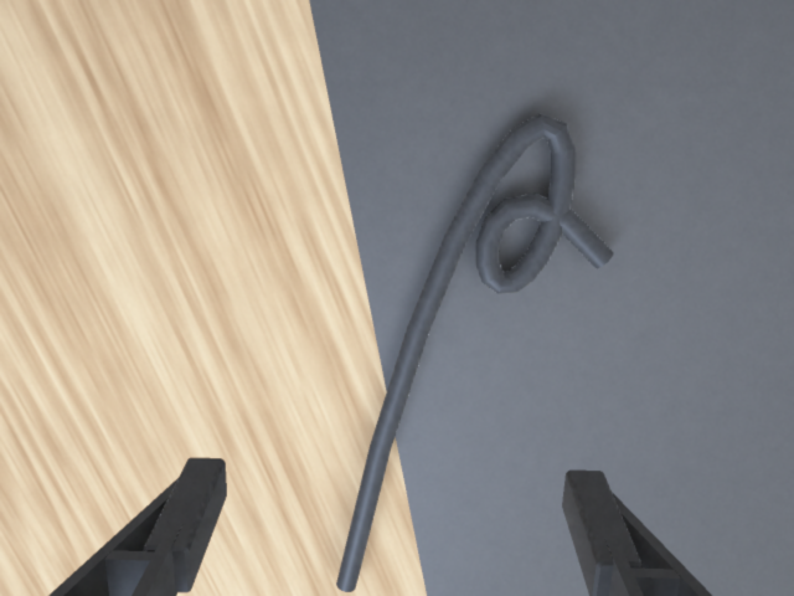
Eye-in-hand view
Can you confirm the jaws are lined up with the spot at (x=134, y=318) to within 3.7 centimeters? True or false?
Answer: false
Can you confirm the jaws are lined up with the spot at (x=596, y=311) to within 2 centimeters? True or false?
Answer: false
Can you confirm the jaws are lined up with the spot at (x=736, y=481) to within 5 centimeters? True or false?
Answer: false
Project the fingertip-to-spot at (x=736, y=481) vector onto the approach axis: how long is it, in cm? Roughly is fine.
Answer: ~9 centimeters
